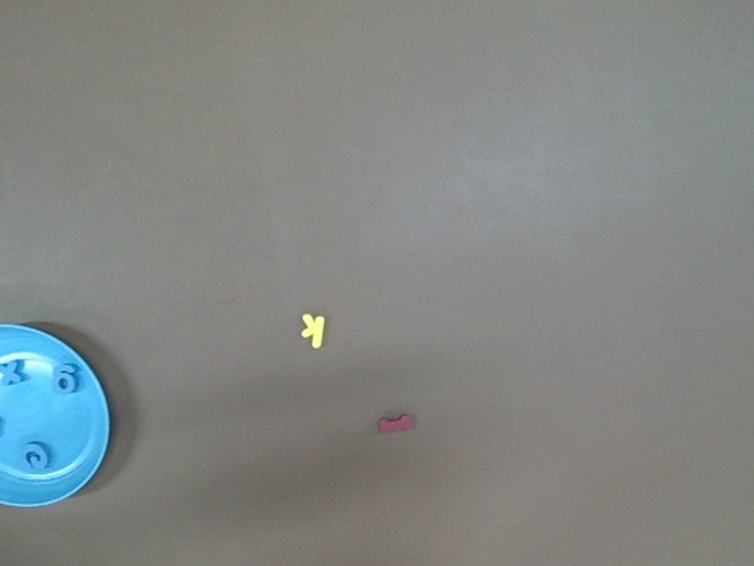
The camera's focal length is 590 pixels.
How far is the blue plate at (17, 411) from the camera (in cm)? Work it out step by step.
True span ≈ 19.6 cm
Edge pixels: (16, 326), (16, 505)
Span in pixels = 505 − 326 = 179 px
Depth = focal length × true span ÷ span in pixels = 590 × 19.6 ÷ 179 = 64.6 cm
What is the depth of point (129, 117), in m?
0.584
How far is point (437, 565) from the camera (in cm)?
66.5
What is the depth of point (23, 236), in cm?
60.7
